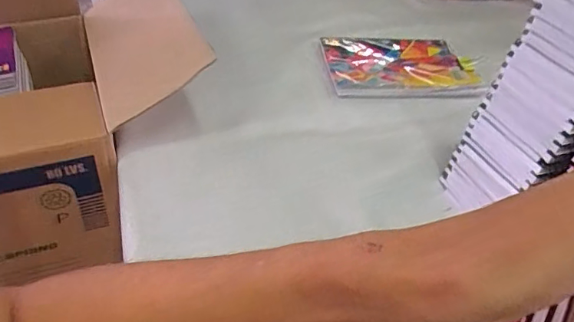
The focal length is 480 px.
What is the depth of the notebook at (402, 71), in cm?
70.7
